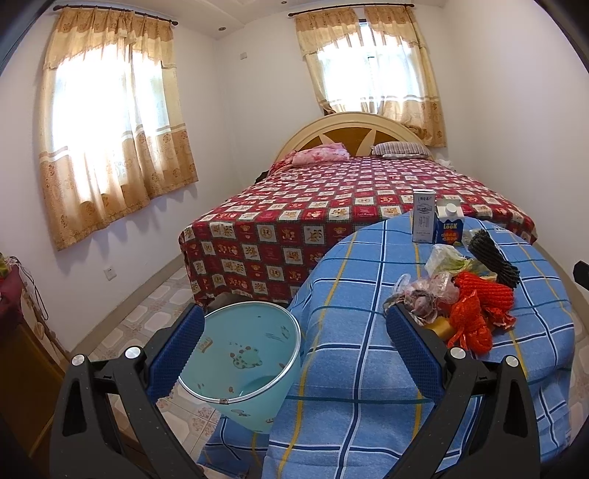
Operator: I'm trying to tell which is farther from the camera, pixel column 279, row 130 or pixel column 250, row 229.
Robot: Pixel column 279, row 130 is further.
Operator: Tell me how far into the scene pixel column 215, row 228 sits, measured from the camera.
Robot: 1.01 meters or so.
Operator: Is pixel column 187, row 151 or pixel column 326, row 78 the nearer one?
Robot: Pretty sure it's pixel column 187, row 151.
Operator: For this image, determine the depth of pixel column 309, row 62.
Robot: Pixel column 309, row 62 sits about 2.10 meters away.
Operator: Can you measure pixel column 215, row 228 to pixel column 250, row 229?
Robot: I'd say 0.19 meters.
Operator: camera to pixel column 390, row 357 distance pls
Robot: It's 0.25 meters away.
